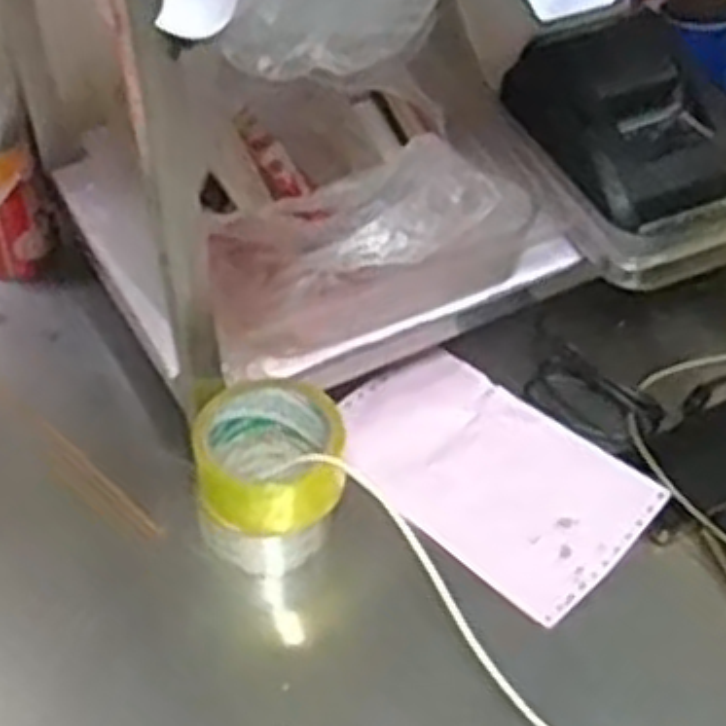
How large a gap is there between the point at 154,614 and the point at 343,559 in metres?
0.14

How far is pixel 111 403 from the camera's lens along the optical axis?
3.139 feet

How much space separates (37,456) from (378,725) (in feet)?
1.06

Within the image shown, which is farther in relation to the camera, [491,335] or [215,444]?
[491,335]

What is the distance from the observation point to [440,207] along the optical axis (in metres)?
0.82

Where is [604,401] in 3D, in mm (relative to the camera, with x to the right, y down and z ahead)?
(184, 30, 949)

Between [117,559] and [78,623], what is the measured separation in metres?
0.05

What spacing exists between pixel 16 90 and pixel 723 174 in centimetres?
51.6

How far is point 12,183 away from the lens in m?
0.97

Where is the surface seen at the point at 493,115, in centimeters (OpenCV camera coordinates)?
(10.1, -18.7, 97.4)

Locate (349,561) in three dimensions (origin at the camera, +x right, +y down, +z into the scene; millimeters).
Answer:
(-9, 140, 880)

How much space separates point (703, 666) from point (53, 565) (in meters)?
0.45

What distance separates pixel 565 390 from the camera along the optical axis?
95.9 centimetres

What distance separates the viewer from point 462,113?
98.3 cm

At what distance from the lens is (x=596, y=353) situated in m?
0.98

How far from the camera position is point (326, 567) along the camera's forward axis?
87.9 centimetres

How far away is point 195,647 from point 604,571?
279 millimetres

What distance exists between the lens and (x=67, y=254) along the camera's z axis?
1.04 metres

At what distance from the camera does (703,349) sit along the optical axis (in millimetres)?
1003
